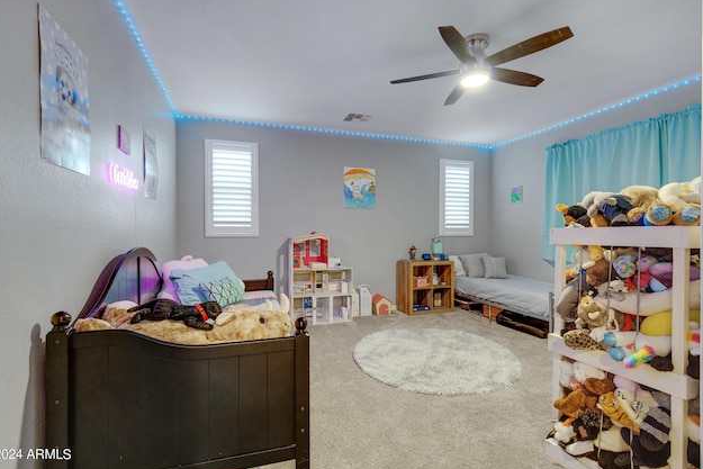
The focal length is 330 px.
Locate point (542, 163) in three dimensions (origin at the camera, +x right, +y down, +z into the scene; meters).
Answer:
(2.64, -0.98, 4.52)

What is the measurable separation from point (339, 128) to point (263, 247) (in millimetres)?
1898

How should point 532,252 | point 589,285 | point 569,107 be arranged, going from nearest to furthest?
1. point 589,285
2. point 569,107
3. point 532,252

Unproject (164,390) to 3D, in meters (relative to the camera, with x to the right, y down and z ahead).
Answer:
(-0.67, 0.56, 1.17)

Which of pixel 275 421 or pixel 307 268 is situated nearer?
pixel 275 421

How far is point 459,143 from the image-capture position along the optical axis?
5.21m

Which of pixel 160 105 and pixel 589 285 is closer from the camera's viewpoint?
pixel 589 285

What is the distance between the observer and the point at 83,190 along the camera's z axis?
1441 millimetres

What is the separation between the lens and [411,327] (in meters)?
3.98

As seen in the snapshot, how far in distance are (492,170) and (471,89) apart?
260cm

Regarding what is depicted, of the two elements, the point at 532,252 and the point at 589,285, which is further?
the point at 532,252

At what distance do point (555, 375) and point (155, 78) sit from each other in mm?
3599

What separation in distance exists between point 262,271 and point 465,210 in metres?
3.30

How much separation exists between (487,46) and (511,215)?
325 centimetres

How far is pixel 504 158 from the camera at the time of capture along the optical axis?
5181 mm

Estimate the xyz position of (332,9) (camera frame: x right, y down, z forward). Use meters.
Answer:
(-0.12, -1.38, 2.01)

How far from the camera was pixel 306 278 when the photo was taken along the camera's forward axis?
440 centimetres

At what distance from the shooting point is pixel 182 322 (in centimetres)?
136

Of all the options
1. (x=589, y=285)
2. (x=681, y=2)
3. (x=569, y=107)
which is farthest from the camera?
(x=569, y=107)

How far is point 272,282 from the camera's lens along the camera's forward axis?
3.69 meters

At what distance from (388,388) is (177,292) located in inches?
68.1

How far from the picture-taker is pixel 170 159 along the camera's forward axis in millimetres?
3530

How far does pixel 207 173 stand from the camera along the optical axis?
4037mm
